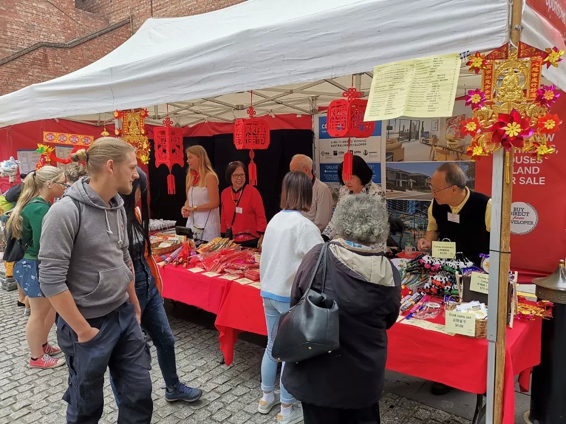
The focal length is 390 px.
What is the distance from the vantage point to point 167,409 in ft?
8.73

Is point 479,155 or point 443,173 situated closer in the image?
point 479,155

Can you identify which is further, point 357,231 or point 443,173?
point 443,173

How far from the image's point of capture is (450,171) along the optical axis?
291 cm

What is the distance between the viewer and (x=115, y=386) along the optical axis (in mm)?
1933

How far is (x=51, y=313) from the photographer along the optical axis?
3.46 m

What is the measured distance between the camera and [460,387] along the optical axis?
6.65 feet

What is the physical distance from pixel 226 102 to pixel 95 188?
12.6 ft

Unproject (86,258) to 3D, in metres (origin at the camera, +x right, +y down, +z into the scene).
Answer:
(-0.85, 0.20, 1.70)

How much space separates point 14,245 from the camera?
340 centimetres

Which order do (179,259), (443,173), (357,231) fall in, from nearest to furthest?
(357,231), (443,173), (179,259)

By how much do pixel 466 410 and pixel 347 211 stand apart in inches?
75.2

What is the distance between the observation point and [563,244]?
11.9ft

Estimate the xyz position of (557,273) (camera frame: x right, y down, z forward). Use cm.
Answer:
(152, 34, 217)

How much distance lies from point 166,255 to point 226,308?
43.7 inches

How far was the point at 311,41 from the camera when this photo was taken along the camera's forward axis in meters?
2.08

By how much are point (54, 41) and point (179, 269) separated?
12995 millimetres

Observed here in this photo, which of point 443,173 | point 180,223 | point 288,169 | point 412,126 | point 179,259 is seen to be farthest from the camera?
point 180,223

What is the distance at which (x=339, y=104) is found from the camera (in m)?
2.72

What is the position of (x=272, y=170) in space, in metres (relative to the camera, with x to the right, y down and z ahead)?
(-0.17, -0.66, 6.28)

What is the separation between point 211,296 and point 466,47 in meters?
2.48

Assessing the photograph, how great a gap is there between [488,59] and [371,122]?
4.09 feet
